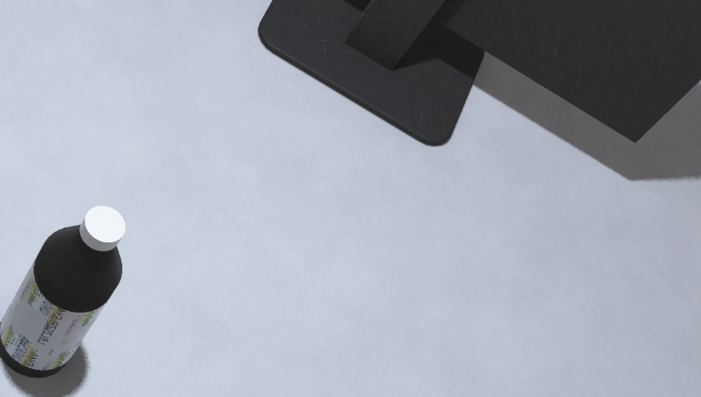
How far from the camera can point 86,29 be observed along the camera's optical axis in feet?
4.837

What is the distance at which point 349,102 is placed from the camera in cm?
156.5

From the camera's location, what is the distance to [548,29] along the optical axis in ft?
5.007

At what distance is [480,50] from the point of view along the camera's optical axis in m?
1.666

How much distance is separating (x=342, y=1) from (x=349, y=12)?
0.015 metres

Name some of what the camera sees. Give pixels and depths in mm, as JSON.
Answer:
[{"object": "bottle", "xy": [63, 294], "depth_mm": 1166}]

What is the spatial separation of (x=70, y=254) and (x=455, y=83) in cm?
58.5

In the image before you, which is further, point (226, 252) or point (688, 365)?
point (688, 365)

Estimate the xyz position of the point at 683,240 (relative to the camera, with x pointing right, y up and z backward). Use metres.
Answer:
(0.346, -0.043, -1.662)

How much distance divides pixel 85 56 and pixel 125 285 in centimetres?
23.5

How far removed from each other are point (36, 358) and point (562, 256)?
568mm

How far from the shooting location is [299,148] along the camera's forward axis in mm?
1508

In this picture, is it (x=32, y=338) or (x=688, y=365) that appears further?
(x=688, y=365)

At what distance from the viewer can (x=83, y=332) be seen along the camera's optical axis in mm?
1229

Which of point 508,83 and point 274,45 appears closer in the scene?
point 274,45

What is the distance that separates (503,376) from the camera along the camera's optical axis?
1470mm

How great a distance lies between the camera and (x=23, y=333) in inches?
48.26

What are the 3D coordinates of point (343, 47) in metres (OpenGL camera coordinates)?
(-0.007, 0.150, -1.586)
